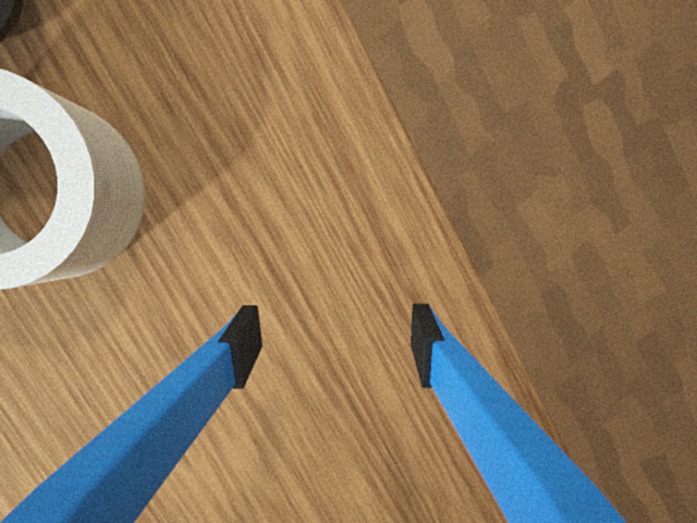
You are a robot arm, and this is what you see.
depth from camera for the spot at pixel (611,439)
In centimetres, please.
=> It's roughly 93.1 cm from the lens.
Depth of the spot at pixel (504,265) from the viewer, in centimetres?
=> About 87.6 cm from the camera.
Tell me how far into the scene the spot at pixel (649,142) sits, measured from the camera. In centimetres, please.
=> About 86.8 cm.
What's the spatial distance between the spot at pixel (504,265) and the spot at pixel (649,142), in centimetres?
=> Around 47.3 cm, point to point.
Identify whichever of the spot at pixel (146,181) and the spot at pixel (403,7) lies farther from the camera.
=> The farther one is the spot at pixel (403,7).
